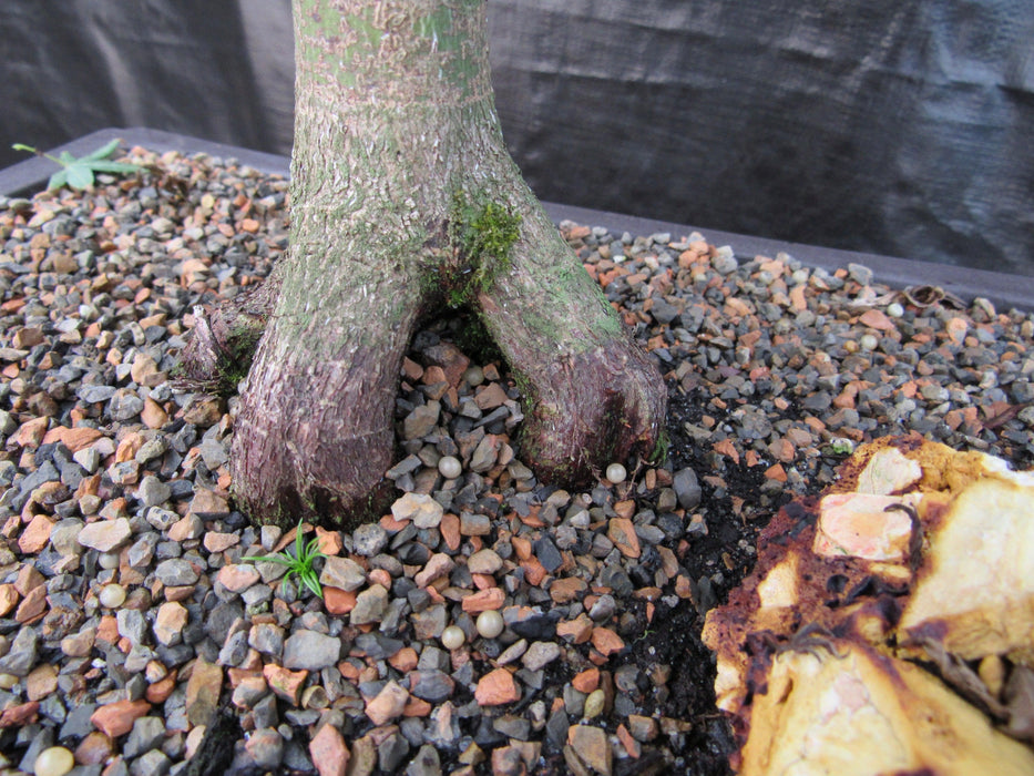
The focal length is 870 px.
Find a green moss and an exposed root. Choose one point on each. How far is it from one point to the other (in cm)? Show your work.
Green moss: pixel (480, 244), depth ~ 18.2 cm
Exposed root: pixel (225, 340), depth ~ 20.8 cm
Difference in the image plane ~ 6.4 cm
Depth difference = 20.8 - 18.2 = 2.6 cm
Straight-line distance = sqrt(difference in the image plane**2 + depth difference**2) = sqrt(6.4**2 + 2.6**2) = 6.9 cm
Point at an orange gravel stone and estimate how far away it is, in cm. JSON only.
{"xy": [72, 437], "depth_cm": 20.1}
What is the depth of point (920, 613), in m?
0.130
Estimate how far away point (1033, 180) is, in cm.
30.1
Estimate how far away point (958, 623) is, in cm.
12.8
